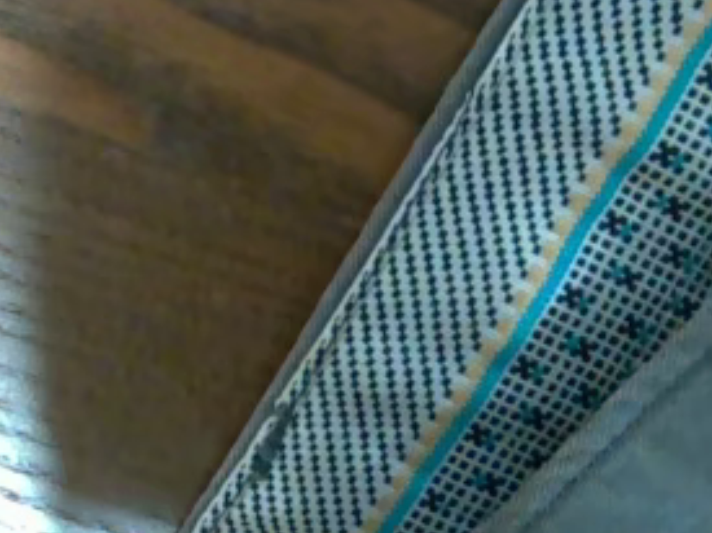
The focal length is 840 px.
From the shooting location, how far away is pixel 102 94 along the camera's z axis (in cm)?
10.0

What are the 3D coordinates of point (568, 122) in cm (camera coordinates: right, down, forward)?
(2.5, -1.7, 10.4)

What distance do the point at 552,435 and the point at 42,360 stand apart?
0.068 m

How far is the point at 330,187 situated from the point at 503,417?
0.125 feet

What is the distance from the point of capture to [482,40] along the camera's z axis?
10.2 centimetres

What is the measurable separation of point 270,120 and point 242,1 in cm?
1.4

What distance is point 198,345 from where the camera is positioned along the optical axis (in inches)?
4.22

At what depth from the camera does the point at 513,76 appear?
0.337 feet

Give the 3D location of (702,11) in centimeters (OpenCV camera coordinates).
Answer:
(4.0, -3.0, 10.3)

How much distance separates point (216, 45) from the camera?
10.0cm

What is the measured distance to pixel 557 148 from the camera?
0.105 metres

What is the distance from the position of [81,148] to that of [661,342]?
7.8 centimetres

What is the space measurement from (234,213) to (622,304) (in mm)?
51

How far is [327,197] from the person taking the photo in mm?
105

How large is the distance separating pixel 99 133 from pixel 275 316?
0.104 feet

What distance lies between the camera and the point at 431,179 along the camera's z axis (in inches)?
4.09

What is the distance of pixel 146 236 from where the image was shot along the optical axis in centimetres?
10.4

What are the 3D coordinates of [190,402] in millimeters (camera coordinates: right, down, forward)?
(-22, 18, 109)
